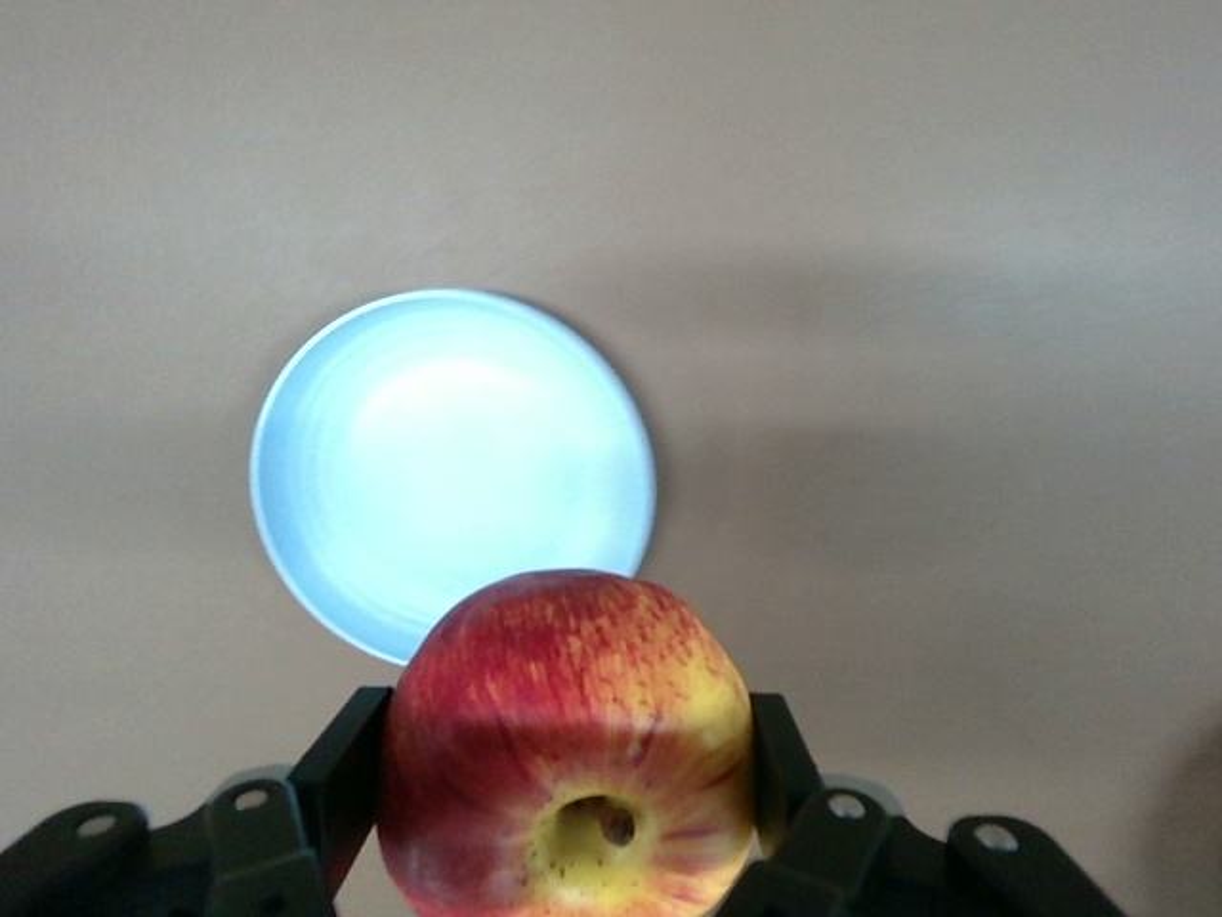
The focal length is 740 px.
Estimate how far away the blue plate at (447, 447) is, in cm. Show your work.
True size ≈ 19.9 cm
Edges: (261, 532), (628, 390)
Size in pixels = sqrt((628 - 261)^2 + (532 - 390)^2) = 394 px
Distance = focal length * true size / size in pixels = 740 * 19.9 / 394 = 37.4 cm
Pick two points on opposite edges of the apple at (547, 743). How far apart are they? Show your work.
True size ≈ 6.4 cm
Edges: (384, 743), (751, 743)
Size in pixels = 751 - 384 = 367 px
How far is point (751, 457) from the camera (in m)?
0.393
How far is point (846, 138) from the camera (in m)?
0.354
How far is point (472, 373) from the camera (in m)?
0.373
